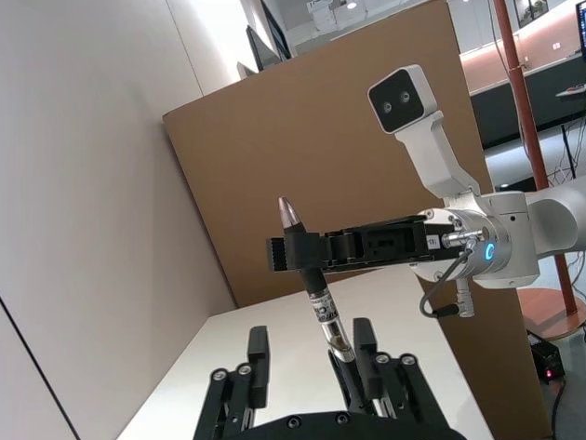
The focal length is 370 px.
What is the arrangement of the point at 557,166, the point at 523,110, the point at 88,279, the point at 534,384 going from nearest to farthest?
1. the point at 88,279
2. the point at 534,384
3. the point at 523,110
4. the point at 557,166

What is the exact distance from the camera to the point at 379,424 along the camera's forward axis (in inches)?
5.24

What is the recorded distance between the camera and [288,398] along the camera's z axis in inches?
19.94

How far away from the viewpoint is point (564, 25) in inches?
129.40

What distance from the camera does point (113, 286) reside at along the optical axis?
0.64 m

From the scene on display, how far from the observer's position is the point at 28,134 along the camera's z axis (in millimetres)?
555

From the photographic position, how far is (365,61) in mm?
766

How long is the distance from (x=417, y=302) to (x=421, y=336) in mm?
116

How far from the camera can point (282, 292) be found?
38.42 inches

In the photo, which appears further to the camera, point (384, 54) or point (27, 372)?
point (384, 54)

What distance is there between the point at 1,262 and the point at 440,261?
20.68 inches

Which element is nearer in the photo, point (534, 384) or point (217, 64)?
point (534, 384)

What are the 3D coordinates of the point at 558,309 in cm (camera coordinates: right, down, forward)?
(104.6, 35.2, 142.4)

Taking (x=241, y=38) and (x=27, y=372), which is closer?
(x=27, y=372)

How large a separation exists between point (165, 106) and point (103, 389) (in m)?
0.72

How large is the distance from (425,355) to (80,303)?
0.52m

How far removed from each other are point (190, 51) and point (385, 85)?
1.14 metres

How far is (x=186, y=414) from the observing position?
0.56 meters

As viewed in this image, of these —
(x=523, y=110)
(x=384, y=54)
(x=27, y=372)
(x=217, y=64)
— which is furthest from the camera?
(x=217, y=64)

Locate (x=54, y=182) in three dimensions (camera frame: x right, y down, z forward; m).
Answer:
(-0.379, -0.059, 0.580)

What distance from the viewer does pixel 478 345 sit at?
2.977 feet

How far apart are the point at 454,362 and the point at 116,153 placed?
70.9 centimetres

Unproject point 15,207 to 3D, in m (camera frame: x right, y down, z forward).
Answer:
(-0.386, -0.017, 0.508)
